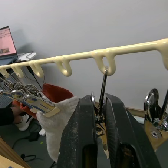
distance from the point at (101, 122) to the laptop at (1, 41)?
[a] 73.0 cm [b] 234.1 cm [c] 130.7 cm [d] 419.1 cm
c
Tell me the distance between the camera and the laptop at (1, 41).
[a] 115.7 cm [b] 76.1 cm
a
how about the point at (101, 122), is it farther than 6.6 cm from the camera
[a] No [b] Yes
b
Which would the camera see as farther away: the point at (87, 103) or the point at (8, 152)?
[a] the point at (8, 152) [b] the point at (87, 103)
a
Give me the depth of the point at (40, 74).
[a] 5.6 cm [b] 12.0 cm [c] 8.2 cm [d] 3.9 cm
b
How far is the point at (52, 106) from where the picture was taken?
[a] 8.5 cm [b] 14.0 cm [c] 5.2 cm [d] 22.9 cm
b
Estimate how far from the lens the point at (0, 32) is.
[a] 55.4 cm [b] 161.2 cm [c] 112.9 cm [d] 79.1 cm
c
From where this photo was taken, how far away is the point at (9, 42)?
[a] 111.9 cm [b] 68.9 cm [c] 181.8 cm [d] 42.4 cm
a
